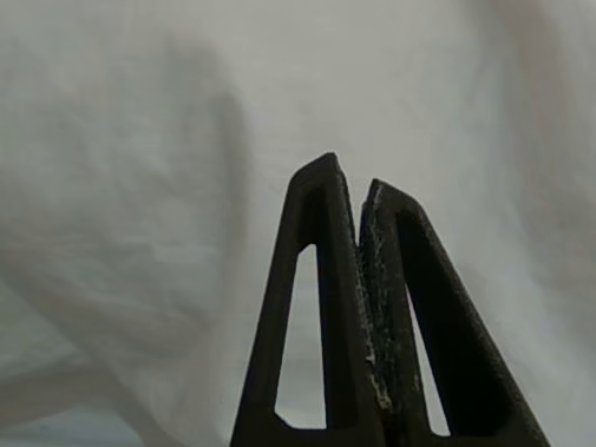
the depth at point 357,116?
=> around 0.291 m
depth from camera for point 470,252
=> around 0.288 m
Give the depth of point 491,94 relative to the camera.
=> around 0.307 m
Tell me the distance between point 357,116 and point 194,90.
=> around 0.062 m
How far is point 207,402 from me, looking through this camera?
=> around 0.294 m
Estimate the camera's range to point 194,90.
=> around 0.283 m
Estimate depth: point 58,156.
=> around 0.290 m
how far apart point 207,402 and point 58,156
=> around 0.110 m
